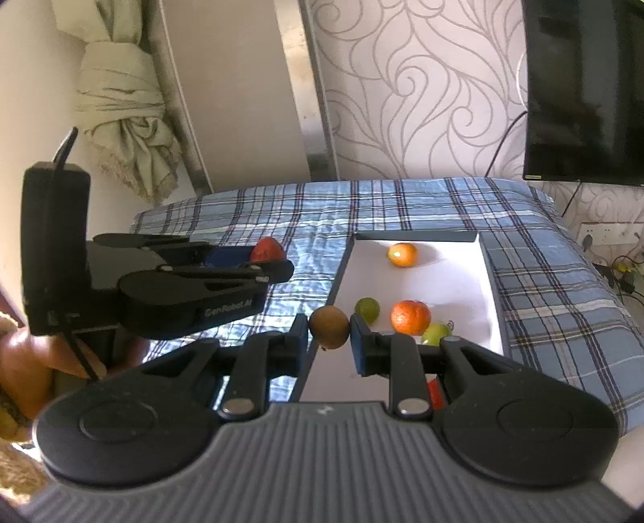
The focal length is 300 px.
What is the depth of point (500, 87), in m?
0.53
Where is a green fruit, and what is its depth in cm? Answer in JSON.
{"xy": [439, 327], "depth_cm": 25.8}
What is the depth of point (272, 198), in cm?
58.5
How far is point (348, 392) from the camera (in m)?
0.24
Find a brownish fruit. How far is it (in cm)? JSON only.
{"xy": [329, 327], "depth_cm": 12.8}
